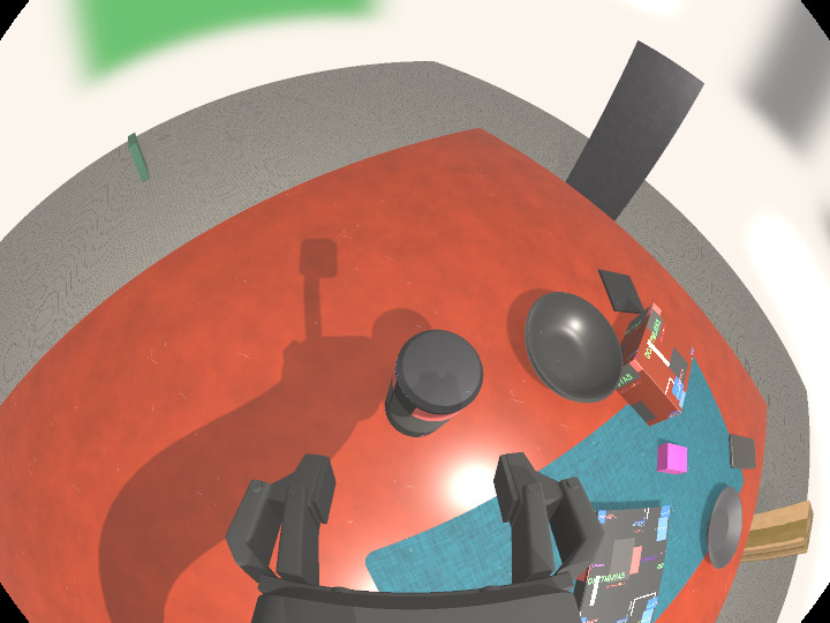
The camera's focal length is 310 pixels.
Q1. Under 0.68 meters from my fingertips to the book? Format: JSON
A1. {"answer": true}

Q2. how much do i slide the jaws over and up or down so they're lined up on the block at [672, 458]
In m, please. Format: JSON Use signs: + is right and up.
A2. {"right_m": 0.372, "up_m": -0.209}

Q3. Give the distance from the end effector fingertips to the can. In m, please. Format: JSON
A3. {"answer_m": 0.105}

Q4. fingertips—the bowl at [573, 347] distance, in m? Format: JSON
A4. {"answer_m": 0.361}

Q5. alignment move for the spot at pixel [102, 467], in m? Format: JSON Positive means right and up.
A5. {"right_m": -0.376, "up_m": -0.150}

